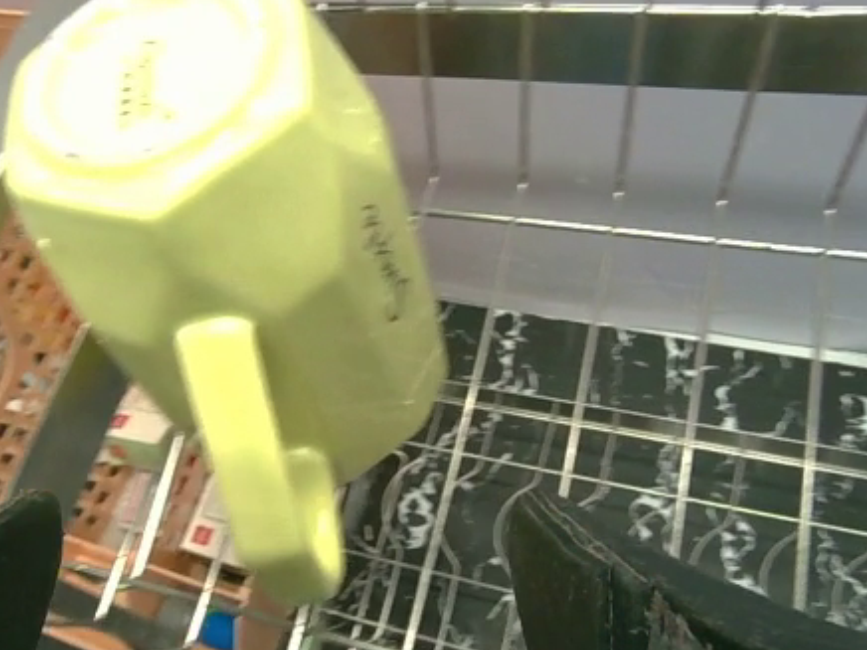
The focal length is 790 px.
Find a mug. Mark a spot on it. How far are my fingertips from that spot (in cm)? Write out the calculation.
Where the fingertips would meet: pixel (284, 505), depth ≈ 14.9 cm
Mug: pixel (227, 191), depth ≈ 12.8 cm
Forward = object depth − fingertip depth = 12.8 − 14.9 = -2.1 cm
Right of the fingertips ≈ -0.8 cm
Down from the fingertips ≈ -5.4 cm
Straight-line distance = √(forward² + right² + down²) = √((-2.1)² + (-0.8)² + (-5.4)²) = 5.8 cm
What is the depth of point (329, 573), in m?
0.180
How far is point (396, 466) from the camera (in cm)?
57.6
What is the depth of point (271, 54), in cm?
13.3
